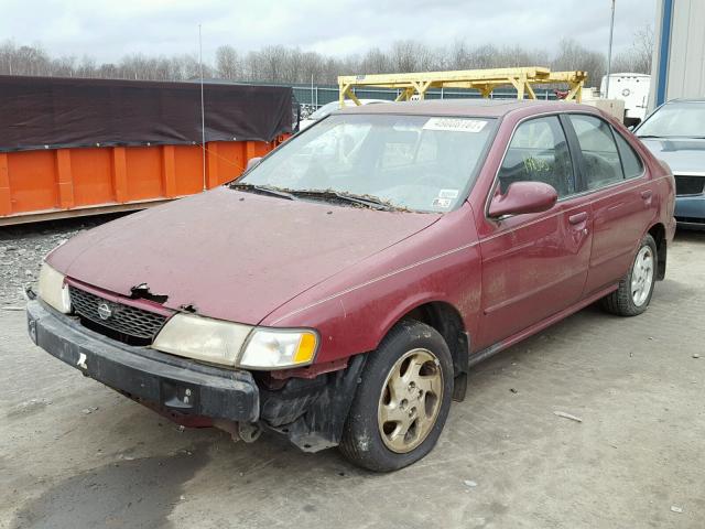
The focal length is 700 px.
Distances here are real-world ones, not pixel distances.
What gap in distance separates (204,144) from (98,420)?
20.3 feet

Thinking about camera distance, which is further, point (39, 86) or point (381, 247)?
point (39, 86)

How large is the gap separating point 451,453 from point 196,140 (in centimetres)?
688

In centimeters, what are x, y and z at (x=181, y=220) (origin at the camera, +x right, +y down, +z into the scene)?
(-90, -23, 367)

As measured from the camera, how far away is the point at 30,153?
7691mm

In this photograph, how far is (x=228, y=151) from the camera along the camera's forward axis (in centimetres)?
985

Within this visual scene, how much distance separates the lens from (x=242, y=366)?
2.62 metres

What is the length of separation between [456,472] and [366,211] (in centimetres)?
134

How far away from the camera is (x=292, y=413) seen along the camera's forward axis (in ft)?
9.07

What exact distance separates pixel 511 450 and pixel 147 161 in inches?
266

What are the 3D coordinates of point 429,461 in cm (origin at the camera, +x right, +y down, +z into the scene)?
(37, 94, 334)

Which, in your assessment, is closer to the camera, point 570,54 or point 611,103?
point 611,103

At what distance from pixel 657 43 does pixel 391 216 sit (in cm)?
1453

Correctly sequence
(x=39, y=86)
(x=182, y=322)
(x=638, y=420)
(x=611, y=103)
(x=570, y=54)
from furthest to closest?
(x=570, y=54) > (x=611, y=103) > (x=39, y=86) > (x=638, y=420) > (x=182, y=322)

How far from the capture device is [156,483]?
3.15 m

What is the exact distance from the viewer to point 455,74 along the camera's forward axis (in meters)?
13.1

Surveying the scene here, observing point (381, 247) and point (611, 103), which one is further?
point (611, 103)

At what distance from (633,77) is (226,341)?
31140 millimetres

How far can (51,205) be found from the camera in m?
7.92

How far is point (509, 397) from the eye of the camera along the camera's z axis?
408 centimetres

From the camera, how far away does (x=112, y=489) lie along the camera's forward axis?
3.10 meters

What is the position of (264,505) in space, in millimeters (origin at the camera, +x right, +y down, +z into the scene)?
(-372, 1023, 2977)

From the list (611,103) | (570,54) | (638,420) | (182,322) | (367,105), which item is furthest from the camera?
(570,54)
